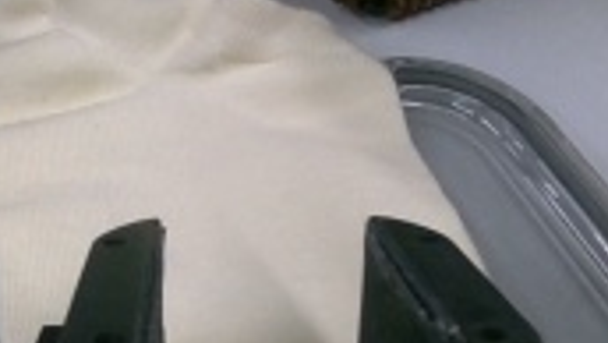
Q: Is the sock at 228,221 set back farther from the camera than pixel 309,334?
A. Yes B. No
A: A
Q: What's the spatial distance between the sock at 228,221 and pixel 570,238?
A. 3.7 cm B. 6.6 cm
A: B
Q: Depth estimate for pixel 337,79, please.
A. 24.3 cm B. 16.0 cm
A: B
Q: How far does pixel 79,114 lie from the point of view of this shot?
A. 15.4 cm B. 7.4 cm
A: A
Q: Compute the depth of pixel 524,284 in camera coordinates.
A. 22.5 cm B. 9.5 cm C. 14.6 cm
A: C
